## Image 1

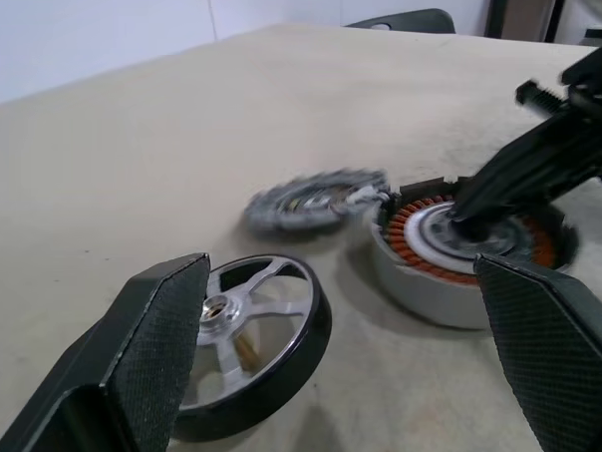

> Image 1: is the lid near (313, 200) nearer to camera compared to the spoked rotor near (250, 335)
no
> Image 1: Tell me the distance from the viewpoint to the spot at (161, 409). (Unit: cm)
From the lens, the spot at (161, 409) is about 7.1 cm away.
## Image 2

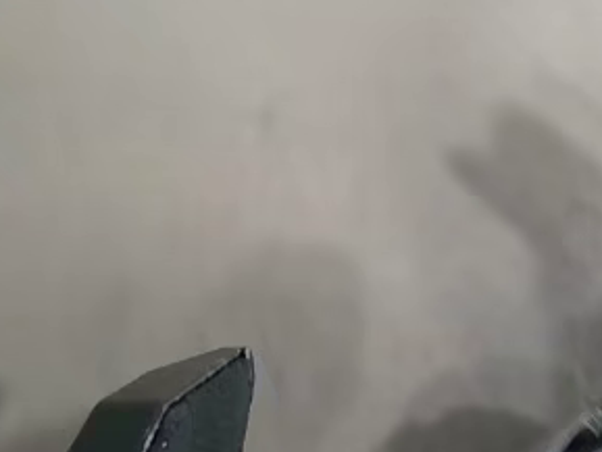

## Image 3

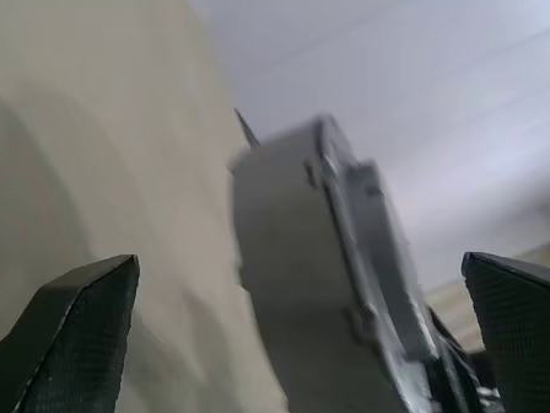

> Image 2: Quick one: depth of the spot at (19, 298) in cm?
The distance from the camera to the spot at (19, 298) is 13.5 cm.
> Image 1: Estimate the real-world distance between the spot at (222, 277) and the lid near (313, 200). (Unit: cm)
Measured point to point, the spot at (222, 277) and the lid near (313, 200) are 8.0 cm apart.
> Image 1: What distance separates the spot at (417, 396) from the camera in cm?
The spot at (417, 396) lies at roughly 14.8 cm from the camera.
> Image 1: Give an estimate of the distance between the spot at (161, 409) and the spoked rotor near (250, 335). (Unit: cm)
The actual distance between the spot at (161, 409) and the spoked rotor near (250, 335) is close to 9.1 cm.
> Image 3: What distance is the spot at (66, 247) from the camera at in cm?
From the look of it, the spot at (66, 247) is 17.6 cm from the camera.
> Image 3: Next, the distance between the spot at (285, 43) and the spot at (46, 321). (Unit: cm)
The spot at (285, 43) and the spot at (46, 321) are 86.9 cm apart.
